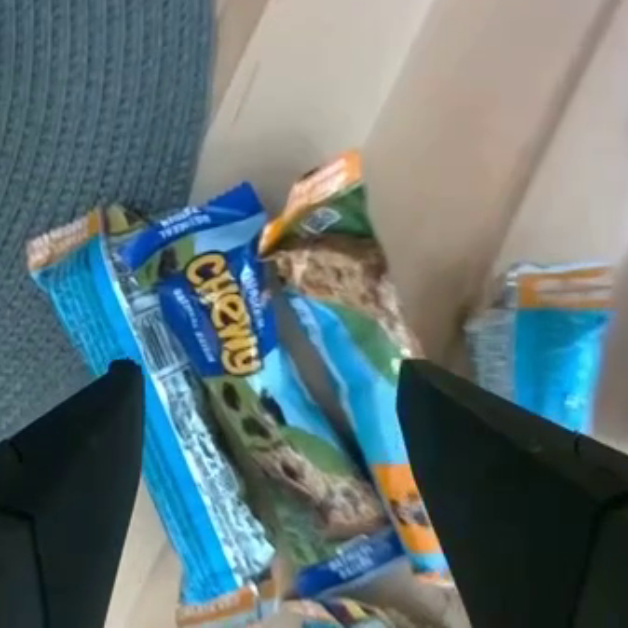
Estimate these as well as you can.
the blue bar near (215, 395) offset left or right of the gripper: left 1.4 cm
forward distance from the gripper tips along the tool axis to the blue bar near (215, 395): 5.3 cm
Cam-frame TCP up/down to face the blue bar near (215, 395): down
